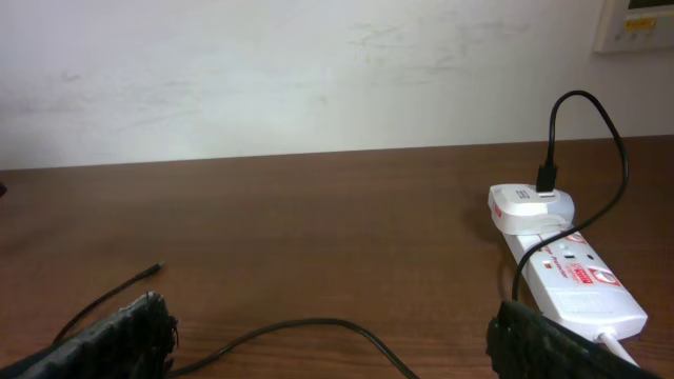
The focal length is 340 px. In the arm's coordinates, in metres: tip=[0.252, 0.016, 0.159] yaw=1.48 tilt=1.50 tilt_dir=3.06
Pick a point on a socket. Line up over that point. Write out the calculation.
Socket: pixel (575, 283)
Going straight down, the gripper lands: below the picture
Error right in the picture ≈ 0.182 m
Error up in the picture ≈ 0.139 m
Picture right, in the arm's axes = (cos(yaw), sin(yaw)) = (cos(1.48), sin(1.48)) = (0.091, 0.996)
Picture up, in the arm's axes = (-sin(yaw), cos(yaw)) = (-0.996, 0.091)
Move = error right · picture right + error up · picture up = 0.182 · (0.091, 0.996) + 0.139 · (-0.996, 0.091) = (-0.122, 0.194) m
New position = tip + move = (0.252, 0.016) + (-0.122, 0.194) = (0.130, 0.210) m
Length of the move = √((-0.122)² + 0.194²) = 0.229 m
Lined up to begin with (within 0.02 m)? 0.229 ≥ 0.02, so no
